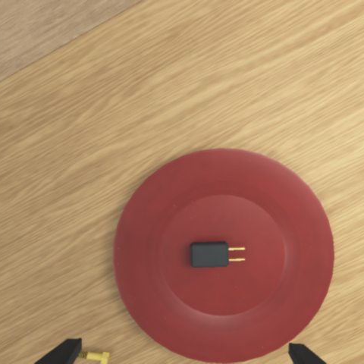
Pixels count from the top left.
Measured from the camera, the spot at x=301, y=158 is 14.3 inches away.
As the crow flies, the charger near x=211, y=254 to the plate near x=241, y=291 is 2.5 inches.
Looking through the camera, the charger near x=211, y=254 is about 14.1 inches away.
The bolt near x=96, y=356 lies at a distance from the spot at x=168, y=69 of about 13.7 inches.
The actual distance between the spot at x=197, y=312 and the spot at x=77, y=4 is close to 44.0 inches.
The camera is separated from the bolt near x=96, y=356 by 15.3 inches.
The distance between the lens and the plate near x=241, y=291 is 14.9 inches.
